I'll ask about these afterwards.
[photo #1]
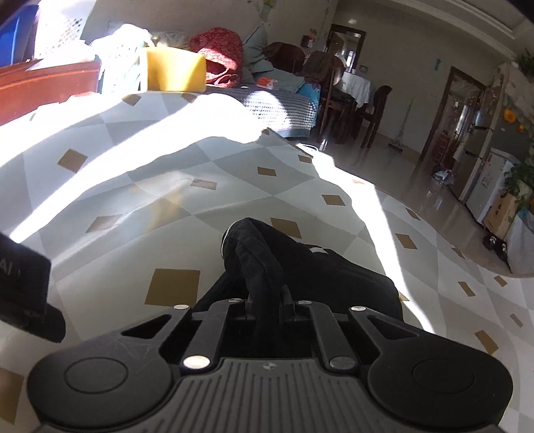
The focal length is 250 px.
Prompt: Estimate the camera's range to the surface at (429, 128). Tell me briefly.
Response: Somewhere near 357.2 centimetres.

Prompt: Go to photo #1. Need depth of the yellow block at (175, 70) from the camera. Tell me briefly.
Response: Looks like 61.5 centimetres.

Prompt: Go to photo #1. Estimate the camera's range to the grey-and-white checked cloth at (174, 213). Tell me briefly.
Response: Estimated at 30.3 centimetres.

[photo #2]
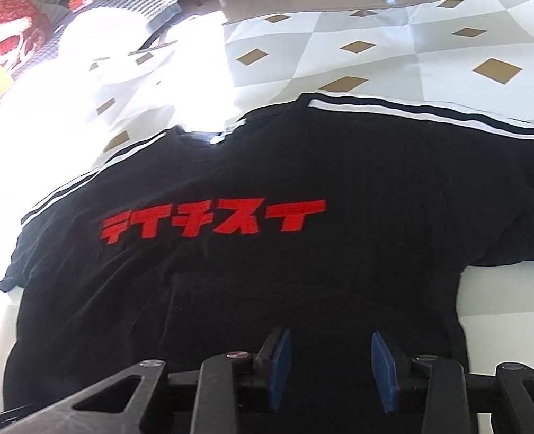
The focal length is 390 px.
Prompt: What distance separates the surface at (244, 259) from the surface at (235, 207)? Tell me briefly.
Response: Close to 5.2 centimetres.

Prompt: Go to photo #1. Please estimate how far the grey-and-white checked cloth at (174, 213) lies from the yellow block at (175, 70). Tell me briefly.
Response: I get 59.5 centimetres.

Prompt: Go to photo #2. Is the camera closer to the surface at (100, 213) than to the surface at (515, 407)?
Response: no

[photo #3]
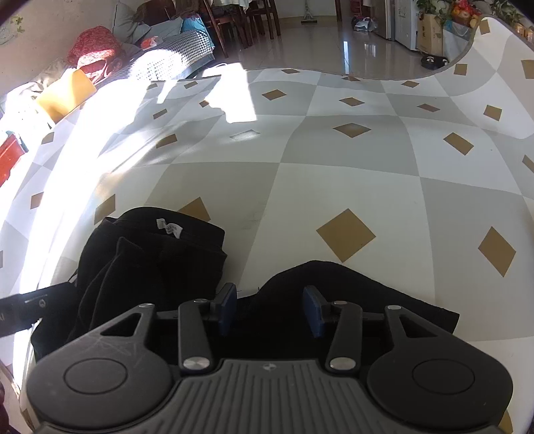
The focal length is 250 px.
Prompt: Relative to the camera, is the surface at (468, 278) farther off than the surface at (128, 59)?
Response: no

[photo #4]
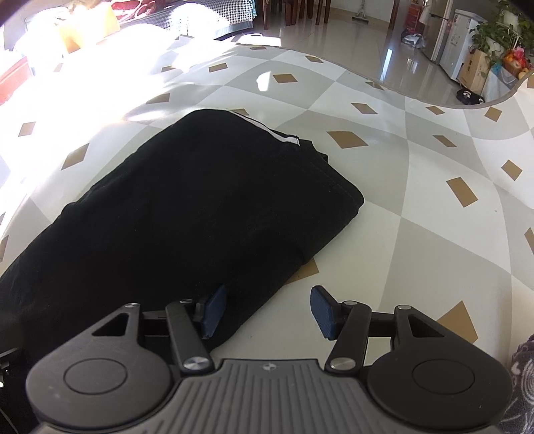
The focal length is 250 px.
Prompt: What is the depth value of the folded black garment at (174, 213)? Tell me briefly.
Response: It's about 15.2 centimetres away.

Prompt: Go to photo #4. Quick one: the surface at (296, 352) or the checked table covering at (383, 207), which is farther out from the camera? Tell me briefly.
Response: It's the checked table covering at (383, 207).

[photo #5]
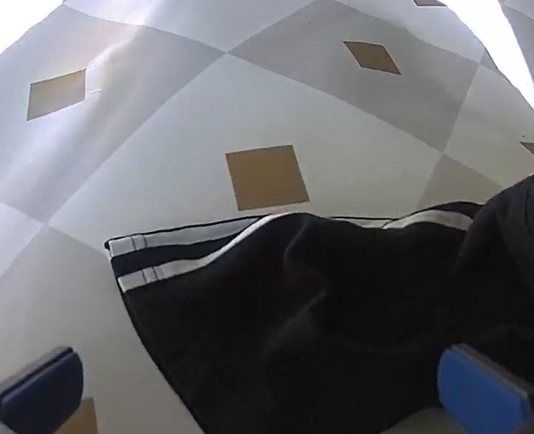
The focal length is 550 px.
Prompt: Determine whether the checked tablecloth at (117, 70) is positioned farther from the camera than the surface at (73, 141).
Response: yes

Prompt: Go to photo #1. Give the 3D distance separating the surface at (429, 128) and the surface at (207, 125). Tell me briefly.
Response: My estimate is 457.5 centimetres.

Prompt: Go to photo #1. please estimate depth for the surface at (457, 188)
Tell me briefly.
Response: Estimated at 232.5 centimetres.

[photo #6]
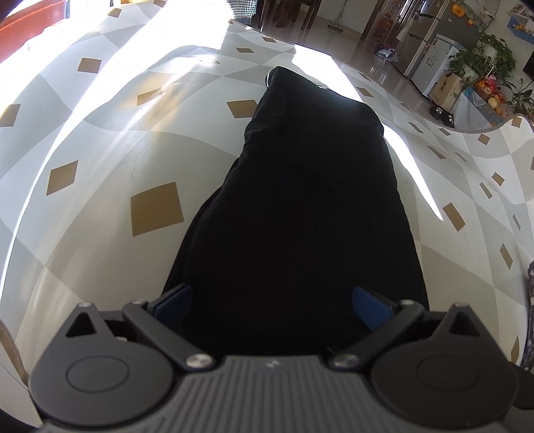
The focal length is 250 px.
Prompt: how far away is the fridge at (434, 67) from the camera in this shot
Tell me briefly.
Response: Roughly 166.0 centimetres from the viewpoint.

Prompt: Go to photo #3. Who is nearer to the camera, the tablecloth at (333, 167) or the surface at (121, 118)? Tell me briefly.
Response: The closer one is the tablecloth at (333, 167).

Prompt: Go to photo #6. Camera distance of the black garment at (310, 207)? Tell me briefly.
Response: Roughly 19.3 centimetres from the viewpoint.

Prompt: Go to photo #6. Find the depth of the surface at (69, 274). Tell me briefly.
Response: That's 14.8 centimetres.

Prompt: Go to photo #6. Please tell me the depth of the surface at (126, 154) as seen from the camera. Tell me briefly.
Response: Around 22.8 centimetres.

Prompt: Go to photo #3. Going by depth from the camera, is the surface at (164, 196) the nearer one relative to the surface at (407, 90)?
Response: yes

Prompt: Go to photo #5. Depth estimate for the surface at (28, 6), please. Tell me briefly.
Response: It's roughly 40.2 centimetres from the lens.

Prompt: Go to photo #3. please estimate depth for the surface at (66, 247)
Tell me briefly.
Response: I'd estimate 29.7 centimetres.

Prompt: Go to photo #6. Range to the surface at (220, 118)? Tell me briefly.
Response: Approximately 27.4 centimetres.

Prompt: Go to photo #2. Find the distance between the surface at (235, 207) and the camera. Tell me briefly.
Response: 31.8 centimetres or so.

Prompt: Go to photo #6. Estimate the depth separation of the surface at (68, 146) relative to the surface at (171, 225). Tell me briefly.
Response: 5.4 centimetres, approximately.

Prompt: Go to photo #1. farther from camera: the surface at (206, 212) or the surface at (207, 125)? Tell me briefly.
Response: The surface at (207, 125) is further away.

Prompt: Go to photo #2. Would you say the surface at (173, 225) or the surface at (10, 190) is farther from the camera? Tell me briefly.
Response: The surface at (10, 190) lies farther out.

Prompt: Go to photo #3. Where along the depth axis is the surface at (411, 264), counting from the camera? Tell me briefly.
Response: Roughly 19.1 centimetres from the viewpoint.

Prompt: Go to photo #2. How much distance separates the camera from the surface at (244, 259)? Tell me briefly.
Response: I'd estimate 28.3 centimetres.

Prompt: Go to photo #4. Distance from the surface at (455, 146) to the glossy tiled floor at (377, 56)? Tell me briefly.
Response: Estimated: 210.9 centimetres.

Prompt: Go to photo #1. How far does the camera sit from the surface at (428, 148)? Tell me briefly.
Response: The depth is 368.0 centimetres.

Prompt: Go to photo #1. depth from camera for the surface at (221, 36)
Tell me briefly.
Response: 117.0 centimetres.

